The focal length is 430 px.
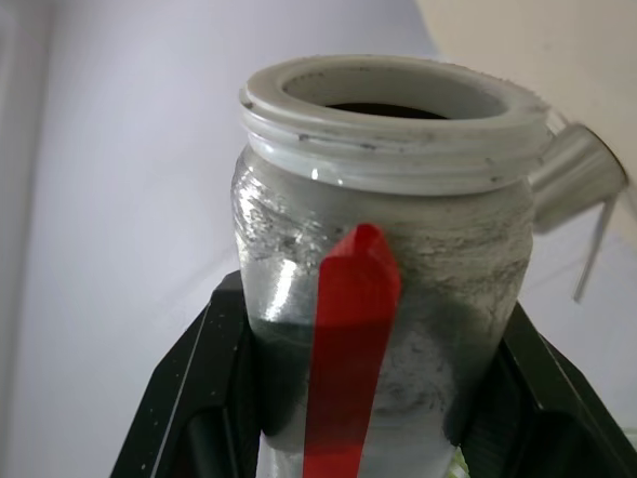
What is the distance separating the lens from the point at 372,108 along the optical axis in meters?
0.070

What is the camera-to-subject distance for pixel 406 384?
0.201ft

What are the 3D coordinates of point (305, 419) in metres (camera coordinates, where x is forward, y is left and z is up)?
(0.067, 0.002, -0.029)

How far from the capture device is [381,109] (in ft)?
0.230

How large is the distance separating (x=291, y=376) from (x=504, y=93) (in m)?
0.054

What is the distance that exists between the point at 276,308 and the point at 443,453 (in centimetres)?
4.4

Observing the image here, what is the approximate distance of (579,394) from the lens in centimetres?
6.0

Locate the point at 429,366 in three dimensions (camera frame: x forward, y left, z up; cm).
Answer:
(6.1, -1.6, -1.8)

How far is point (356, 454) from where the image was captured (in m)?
0.069

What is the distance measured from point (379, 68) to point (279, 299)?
0.129ft

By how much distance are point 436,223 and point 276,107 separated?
26 millimetres

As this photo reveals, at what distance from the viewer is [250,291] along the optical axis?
6.6 centimetres

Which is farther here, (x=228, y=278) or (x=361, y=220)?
(x=228, y=278)

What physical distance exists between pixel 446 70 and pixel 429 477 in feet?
0.237

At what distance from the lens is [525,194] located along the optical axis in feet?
0.199

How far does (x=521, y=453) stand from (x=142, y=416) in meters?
0.055

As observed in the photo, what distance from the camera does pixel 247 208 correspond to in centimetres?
6.3

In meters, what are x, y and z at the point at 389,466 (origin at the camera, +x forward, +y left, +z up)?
(0.072, -0.012, -0.039)

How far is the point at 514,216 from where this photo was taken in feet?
0.193
